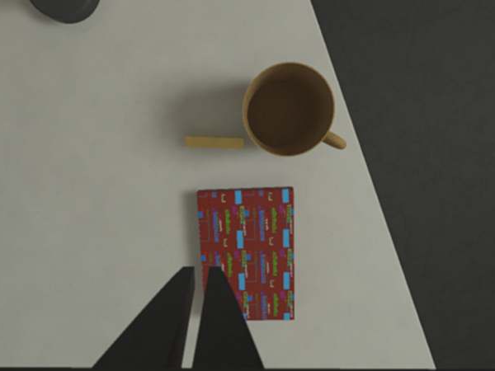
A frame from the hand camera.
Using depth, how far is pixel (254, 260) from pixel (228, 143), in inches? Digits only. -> 6
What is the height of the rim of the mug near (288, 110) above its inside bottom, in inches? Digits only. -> 4
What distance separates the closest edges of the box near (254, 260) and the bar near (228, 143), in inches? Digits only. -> 2
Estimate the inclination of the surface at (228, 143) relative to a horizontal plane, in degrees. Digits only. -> 1
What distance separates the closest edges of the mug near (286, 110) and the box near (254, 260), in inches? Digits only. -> 2
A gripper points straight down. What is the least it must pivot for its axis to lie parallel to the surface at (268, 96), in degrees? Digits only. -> 90
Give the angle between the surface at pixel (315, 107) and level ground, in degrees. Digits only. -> 86
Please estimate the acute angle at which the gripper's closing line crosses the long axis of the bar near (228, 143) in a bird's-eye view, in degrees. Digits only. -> 1
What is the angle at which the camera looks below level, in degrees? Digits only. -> 80
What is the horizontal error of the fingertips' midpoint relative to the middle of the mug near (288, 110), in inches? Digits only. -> 3
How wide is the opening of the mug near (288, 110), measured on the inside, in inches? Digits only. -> 4
